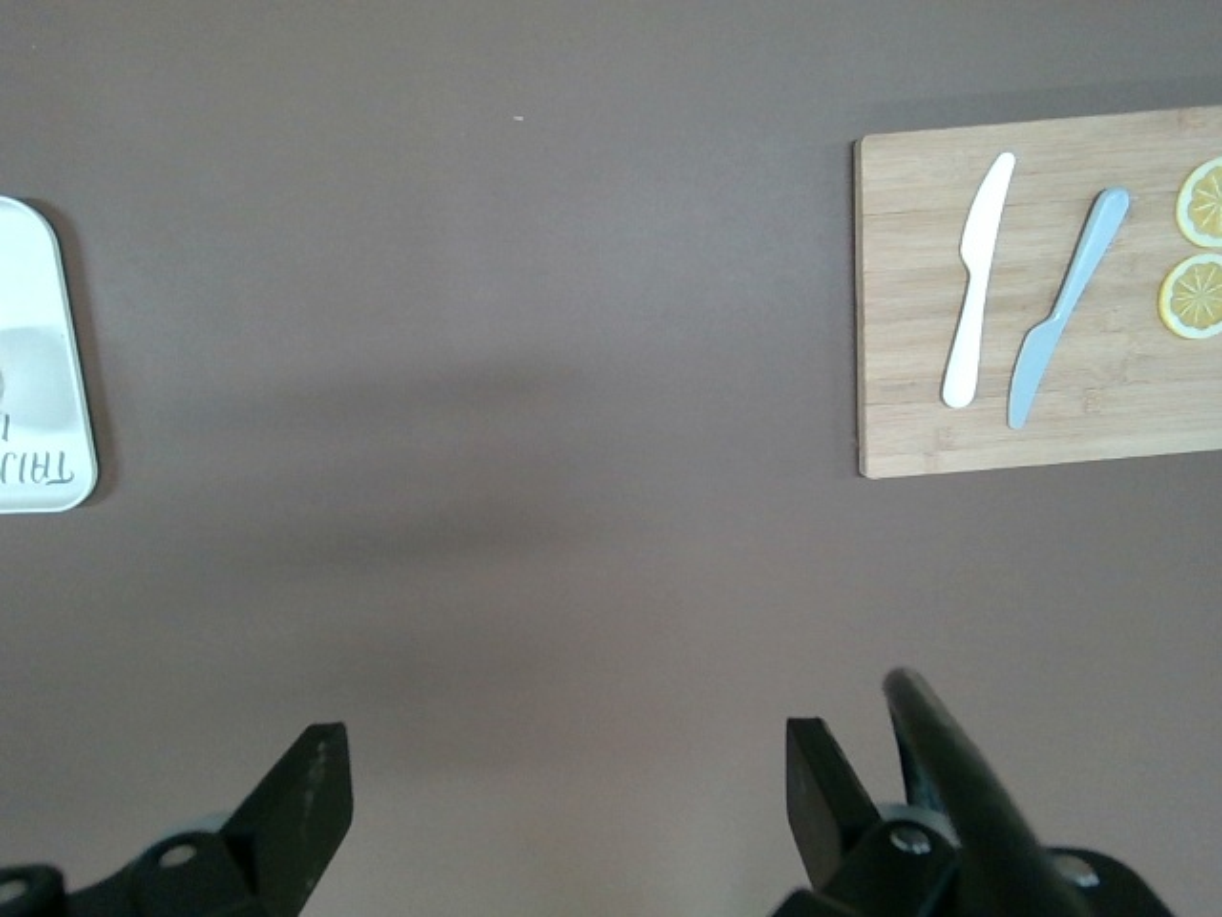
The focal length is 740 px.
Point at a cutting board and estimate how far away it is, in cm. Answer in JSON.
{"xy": [1127, 390], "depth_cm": 53.3}
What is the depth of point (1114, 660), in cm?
59.0
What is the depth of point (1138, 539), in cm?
56.9
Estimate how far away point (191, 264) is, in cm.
51.3
